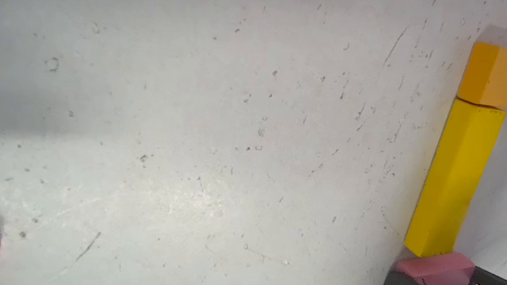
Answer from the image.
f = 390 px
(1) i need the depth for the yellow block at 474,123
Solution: 21.0 cm.
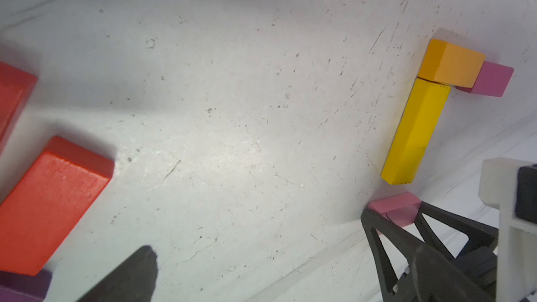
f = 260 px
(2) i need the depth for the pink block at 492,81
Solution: 24.5 cm.
